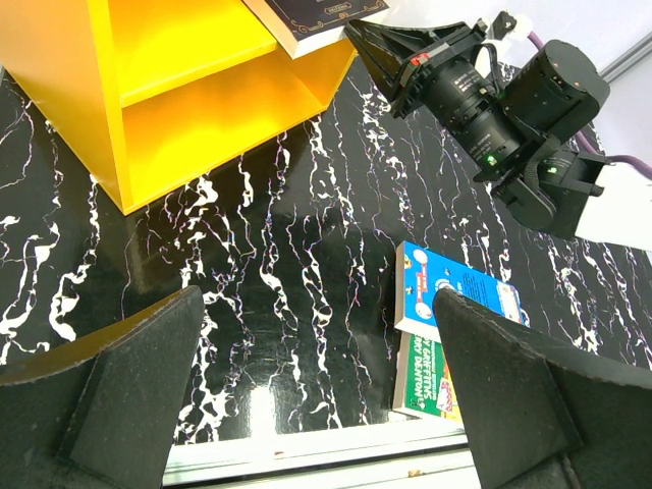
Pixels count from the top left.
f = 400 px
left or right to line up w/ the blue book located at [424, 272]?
Right
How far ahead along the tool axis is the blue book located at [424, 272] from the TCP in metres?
0.242 meters
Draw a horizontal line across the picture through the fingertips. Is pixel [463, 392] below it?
Yes
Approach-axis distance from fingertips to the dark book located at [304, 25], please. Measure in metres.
0.314 meters
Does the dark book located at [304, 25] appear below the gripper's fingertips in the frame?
No
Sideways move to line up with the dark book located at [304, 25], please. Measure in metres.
0.022 meters left
